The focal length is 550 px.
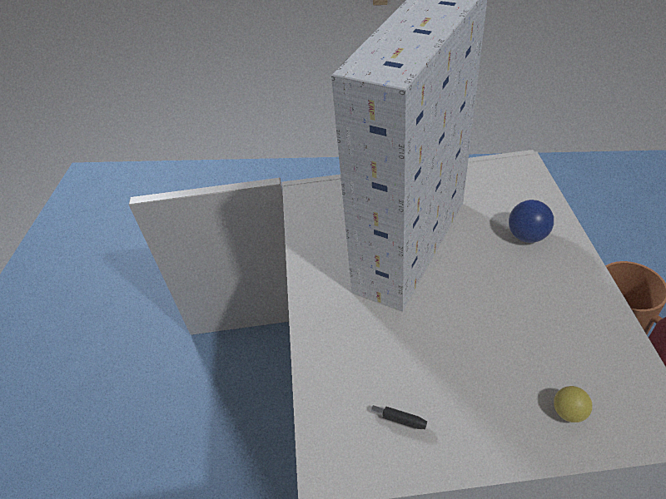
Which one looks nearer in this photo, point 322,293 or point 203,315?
point 322,293

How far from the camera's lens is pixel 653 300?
736 mm

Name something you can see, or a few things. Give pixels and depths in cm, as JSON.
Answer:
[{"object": "ball", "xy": [573, 404], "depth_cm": 40.6}, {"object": "plug", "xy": [400, 417], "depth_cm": 42.7}, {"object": "box", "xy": [406, 140], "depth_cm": 37.2}]

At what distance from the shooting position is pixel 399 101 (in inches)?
13.77

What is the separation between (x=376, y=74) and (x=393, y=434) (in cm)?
26.9

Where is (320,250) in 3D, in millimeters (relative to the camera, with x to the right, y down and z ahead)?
(-13, 1, 571)

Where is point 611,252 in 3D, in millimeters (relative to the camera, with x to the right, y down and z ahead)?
(454, 5, 892)

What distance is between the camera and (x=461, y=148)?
20.40 inches

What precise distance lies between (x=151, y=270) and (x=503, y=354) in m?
0.669

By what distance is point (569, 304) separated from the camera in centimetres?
49.8

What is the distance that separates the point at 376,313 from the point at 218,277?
0.319m

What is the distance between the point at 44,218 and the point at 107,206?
123mm

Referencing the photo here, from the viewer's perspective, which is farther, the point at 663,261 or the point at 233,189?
the point at 663,261

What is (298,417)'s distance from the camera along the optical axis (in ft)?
1.457

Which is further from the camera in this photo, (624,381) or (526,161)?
(526,161)

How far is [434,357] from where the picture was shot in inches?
18.59

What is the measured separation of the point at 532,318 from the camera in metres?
0.491

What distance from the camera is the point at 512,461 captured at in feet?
1.331
